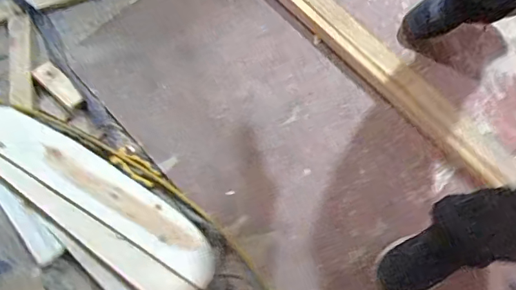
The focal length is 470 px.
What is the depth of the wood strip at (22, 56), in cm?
111.6
